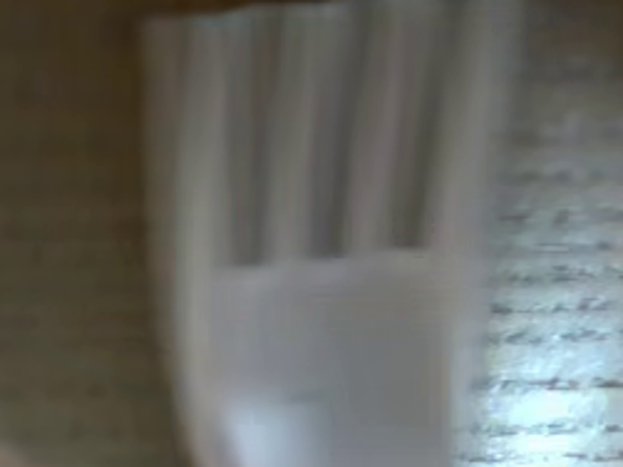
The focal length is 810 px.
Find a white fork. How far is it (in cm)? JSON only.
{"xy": [326, 103], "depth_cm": 6.0}
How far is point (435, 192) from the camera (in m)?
0.064
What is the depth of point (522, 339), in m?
0.075
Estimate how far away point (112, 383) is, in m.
0.078
